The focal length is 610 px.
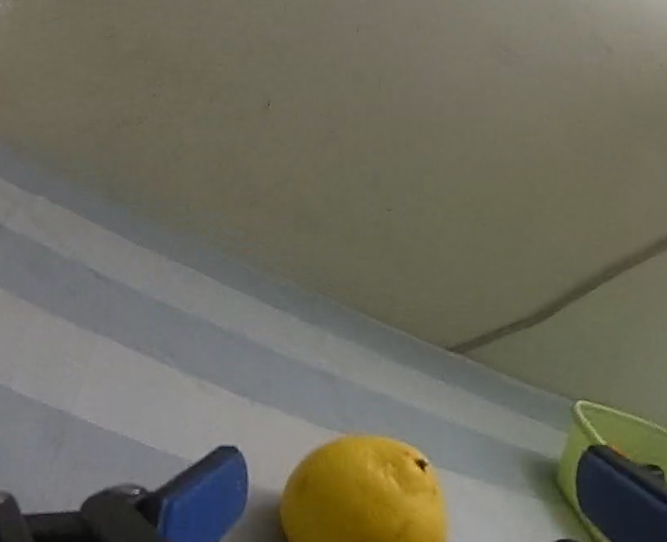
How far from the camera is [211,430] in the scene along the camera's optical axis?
0.889 feet

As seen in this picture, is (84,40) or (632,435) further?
(632,435)

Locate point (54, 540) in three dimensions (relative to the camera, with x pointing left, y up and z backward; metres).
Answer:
(0.044, -0.040, -0.081)

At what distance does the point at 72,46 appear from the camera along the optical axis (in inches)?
15.09

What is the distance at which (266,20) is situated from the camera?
400 millimetres

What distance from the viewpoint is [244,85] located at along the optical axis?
0.42 meters

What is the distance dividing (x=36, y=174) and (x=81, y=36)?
0.10 meters

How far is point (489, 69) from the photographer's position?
43.7 cm

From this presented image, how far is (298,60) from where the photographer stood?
16.39 inches

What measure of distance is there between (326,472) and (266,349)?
0.16m

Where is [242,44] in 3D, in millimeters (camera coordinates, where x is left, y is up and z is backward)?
(67, 157, -405)

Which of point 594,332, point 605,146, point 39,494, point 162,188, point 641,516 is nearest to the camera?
point 641,516

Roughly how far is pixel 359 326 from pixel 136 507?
0.39m

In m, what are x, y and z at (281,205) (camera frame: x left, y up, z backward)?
(0.040, 0.050, -0.466)

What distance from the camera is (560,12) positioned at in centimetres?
42.1

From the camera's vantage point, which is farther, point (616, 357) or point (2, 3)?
point (616, 357)

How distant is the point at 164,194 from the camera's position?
0.45 metres

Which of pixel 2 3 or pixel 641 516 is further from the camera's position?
pixel 2 3

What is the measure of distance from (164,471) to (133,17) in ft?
0.99

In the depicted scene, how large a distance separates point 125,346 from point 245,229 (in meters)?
0.20

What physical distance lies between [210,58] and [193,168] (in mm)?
81

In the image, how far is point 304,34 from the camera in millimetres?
408

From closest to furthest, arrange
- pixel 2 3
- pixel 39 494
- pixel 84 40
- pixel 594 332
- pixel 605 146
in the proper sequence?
pixel 39 494 < pixel 2 3 < pixel 84 40 < pixel 605 146 < pixel 594 332
